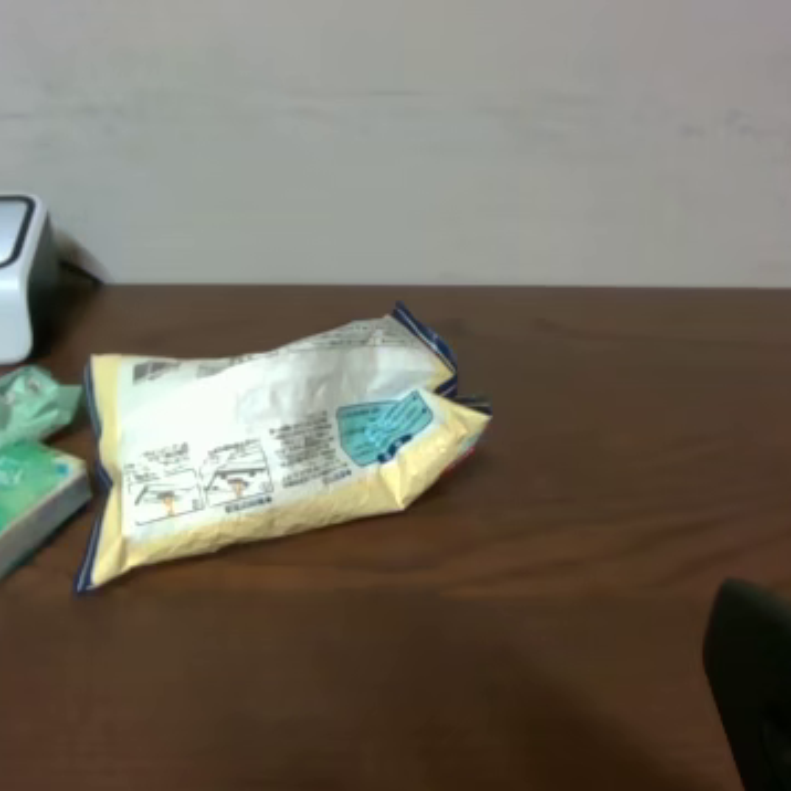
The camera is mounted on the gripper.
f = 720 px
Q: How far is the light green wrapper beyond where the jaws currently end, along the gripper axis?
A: 28.0cm
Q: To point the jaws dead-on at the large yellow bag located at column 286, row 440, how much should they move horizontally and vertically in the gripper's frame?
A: 2.0cm to the left; 8.6cm down
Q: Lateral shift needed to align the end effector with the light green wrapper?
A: 17.7cm to the left
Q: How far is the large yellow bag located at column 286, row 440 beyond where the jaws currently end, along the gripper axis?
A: 22.1cm
